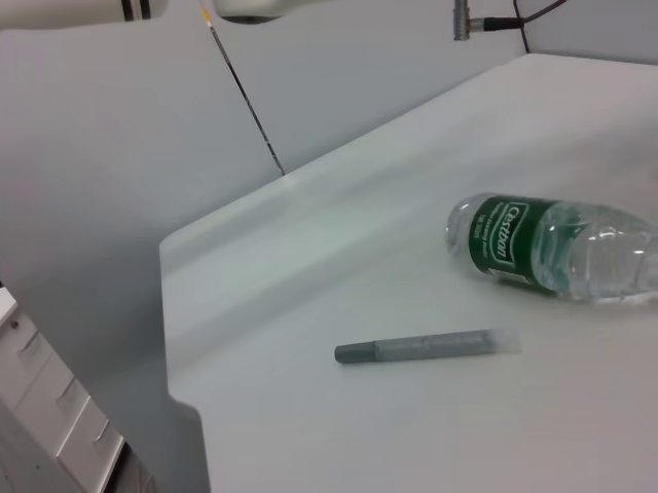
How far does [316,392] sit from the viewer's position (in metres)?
0.44

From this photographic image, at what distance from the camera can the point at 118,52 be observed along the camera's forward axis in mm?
781

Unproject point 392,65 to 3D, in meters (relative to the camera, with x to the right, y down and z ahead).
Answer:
(0.080, -0.260, 0.889)

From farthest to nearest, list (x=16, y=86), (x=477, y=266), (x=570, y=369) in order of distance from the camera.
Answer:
1. (x=16, y=86)
2. (x=477, y=266)
3. (x=570, y=369)

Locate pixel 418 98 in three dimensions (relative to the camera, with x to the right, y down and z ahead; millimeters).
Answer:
(122, -221, 918)

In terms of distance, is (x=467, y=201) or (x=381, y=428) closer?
(x=381, y=428)

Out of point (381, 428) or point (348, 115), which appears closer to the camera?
point (381, 428)

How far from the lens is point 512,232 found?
0.41 m

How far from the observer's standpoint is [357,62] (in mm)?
873

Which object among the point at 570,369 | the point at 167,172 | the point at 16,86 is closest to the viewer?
the point at 570,369

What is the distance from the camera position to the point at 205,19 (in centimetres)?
80.1

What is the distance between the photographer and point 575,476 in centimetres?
30.4

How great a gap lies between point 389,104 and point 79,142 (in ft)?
1.39

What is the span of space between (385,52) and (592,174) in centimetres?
42.4

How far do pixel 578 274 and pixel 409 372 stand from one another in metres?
0.12

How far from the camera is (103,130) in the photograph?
0.80 m

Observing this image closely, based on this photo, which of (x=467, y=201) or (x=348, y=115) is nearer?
(x=467, y=201)

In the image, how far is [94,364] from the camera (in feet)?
2.99

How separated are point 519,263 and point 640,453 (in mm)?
145

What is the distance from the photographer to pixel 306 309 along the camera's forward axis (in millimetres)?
541

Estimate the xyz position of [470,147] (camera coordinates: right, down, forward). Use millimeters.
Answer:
(152, -114, 706)

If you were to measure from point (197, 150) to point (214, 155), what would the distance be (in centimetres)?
2.3

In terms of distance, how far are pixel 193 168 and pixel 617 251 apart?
0.62 meters
